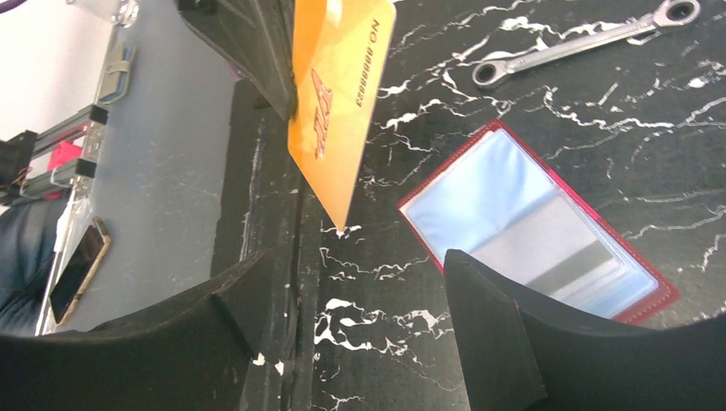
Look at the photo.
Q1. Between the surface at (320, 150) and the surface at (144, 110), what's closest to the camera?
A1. surface at (320, 150)

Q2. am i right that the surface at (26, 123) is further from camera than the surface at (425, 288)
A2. yes

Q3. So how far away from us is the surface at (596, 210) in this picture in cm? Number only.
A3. 23.4

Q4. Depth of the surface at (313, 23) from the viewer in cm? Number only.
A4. 12.2

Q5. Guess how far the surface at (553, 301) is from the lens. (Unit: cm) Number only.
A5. 9.1

